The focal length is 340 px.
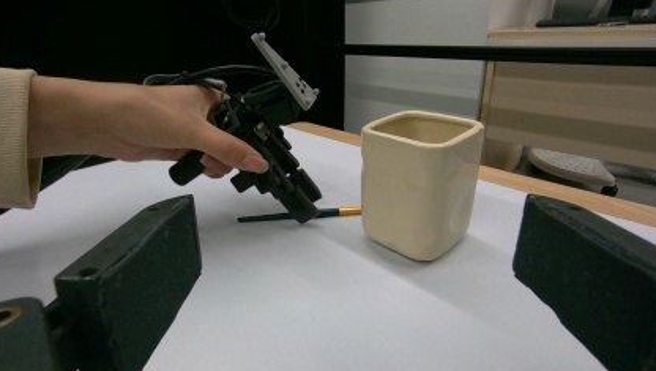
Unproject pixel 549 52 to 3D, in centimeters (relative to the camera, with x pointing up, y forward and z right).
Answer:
(36.1, 92.9, 60.4)

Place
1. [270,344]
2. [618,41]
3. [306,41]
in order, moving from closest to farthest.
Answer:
[270,344]
[618,41]
[306,41]

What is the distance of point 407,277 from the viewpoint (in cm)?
27.4

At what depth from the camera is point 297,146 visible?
0.583 m

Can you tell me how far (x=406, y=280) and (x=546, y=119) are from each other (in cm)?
131.1

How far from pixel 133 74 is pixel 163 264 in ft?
4.704

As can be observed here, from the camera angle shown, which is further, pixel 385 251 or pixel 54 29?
pixel 54 29

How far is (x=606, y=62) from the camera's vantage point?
850 millimetres

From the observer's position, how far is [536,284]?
9.0 centimetres

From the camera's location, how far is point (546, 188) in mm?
438

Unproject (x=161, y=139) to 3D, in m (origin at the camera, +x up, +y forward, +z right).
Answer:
(0.037, 0.276, -0.134)

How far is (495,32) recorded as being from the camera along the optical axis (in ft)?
4.186

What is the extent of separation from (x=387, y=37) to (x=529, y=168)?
1.057m

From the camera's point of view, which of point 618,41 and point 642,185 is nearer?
point 618,41

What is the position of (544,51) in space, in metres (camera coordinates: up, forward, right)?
(0.368, 0.935, 0.595)

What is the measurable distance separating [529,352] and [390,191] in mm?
138

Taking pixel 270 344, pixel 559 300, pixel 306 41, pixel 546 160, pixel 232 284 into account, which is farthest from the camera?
pixel 546 160

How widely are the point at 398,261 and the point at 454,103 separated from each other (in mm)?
1366

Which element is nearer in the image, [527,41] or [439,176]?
[439,176]

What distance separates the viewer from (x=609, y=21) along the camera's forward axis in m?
1.238

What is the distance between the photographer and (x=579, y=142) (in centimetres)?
123.6

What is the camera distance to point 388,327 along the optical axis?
230 mm

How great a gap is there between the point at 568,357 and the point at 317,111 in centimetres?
160.5
